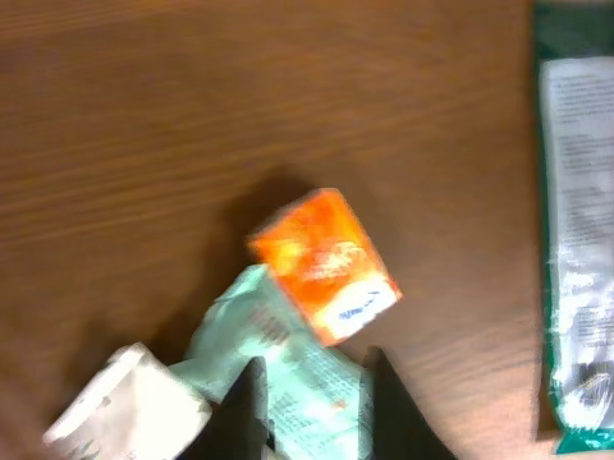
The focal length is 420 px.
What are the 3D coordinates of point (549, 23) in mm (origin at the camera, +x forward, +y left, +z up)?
(258, -152, 129)

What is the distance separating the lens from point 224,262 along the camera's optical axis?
0.236 metres

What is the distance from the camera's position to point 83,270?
0.732 feet

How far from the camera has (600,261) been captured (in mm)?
269

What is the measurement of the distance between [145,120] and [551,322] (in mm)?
285

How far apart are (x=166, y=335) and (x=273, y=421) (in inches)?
3.01

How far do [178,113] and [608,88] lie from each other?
0.265 metres

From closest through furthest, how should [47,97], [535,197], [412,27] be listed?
[47,97] → [412,27] → [535,197]

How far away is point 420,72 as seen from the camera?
246 millimetres

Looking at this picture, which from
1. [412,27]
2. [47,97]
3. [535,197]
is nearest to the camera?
[47,97]

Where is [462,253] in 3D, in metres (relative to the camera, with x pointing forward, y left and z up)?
(0.263, -0.098, -0.015)

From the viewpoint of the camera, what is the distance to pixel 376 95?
243 mm

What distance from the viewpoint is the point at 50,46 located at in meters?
0.210

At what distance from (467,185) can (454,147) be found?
0.025 m

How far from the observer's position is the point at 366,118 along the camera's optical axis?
9.57 inches

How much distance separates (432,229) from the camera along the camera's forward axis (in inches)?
10.15

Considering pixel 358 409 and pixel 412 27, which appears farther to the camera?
pixel 412 27

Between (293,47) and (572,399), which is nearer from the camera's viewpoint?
(293,47)

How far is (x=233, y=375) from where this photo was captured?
0.210 m

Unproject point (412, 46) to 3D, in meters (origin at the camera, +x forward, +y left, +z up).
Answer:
(0.244, -0.062, 0.108)

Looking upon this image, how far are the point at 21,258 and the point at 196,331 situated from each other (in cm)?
10.0

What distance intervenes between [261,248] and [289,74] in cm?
9.9

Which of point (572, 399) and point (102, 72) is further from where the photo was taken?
point (572, 399)
